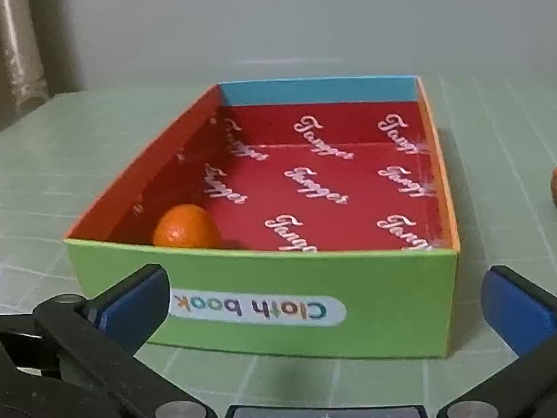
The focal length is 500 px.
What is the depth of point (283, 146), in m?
0.41
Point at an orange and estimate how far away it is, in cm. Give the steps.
Location: (185, 226)
Opposite edges: (156, 225), (215, 225)
Size in pixels = 215 - 156 = 59 px
Physical size: about 3.1 cm
Depth = focal length * physical size / size in pixels = 500 * 3.1 / 59 = 26.3 cm
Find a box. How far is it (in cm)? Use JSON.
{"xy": [321, 182], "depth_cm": 34.7}
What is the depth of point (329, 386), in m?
0.18
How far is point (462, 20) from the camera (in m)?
0.58
